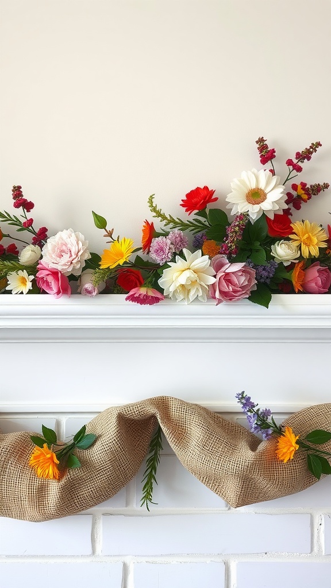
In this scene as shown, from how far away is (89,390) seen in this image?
77 centimetres

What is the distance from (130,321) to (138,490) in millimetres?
344

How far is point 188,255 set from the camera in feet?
2.22

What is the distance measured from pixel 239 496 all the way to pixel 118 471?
21cm

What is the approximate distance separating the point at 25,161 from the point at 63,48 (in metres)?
0.23

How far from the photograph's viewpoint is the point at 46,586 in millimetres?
779

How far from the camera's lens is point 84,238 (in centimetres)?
77

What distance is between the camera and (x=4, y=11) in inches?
30.0

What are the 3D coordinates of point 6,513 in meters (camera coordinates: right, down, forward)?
(-0.28, 0.38, 0.69)

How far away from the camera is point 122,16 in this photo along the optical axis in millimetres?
761

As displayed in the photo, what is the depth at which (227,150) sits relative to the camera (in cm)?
77

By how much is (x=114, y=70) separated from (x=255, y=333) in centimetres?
57

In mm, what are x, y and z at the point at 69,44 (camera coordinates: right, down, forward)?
(-182, -474, 765)

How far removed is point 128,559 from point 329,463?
43cm

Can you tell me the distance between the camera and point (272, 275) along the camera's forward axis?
2.28 ft

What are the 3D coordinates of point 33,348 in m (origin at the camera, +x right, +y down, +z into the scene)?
(-0.25, 0.10, 0.77)

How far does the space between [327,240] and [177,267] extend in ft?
0.96

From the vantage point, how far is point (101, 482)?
2.25ft
